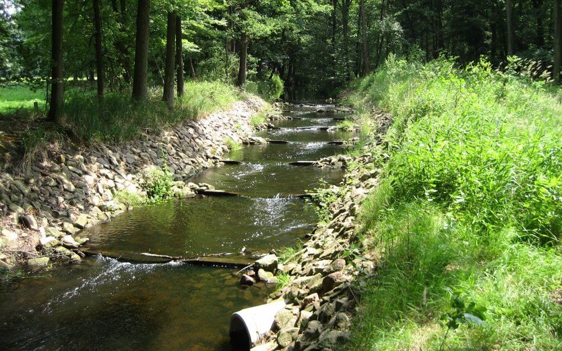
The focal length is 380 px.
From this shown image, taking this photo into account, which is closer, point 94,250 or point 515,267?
point 515,267

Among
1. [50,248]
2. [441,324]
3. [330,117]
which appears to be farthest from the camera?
[330,117]

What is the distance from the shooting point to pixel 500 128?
17.2 ft

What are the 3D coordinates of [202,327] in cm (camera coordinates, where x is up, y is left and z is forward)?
(-170, 88, 424)

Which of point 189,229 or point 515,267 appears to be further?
point 189,229

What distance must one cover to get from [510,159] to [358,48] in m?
36.7

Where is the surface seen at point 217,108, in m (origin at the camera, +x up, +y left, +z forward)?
(2.80, 2.67, 15.93)

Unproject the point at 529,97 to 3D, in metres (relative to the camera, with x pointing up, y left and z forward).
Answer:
(1.69, -5.41, 8.30)

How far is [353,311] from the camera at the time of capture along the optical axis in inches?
128

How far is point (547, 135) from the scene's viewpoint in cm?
529

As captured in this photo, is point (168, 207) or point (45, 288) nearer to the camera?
point (45, 288)

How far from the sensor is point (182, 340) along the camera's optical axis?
4020mm

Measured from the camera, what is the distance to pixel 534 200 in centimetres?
366

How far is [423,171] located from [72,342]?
4.34 m

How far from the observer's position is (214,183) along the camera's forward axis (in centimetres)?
1000

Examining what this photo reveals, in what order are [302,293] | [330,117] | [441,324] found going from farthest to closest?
[330,117] → [302,293] → [441,324]

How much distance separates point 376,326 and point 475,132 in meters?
3.40

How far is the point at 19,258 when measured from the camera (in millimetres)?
5785

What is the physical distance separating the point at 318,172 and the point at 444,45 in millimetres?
35816

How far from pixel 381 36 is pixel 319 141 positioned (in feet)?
84.6

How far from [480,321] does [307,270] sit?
9.07 feet

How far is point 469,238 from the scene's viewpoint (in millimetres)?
3482

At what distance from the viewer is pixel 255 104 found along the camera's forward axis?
858 inches
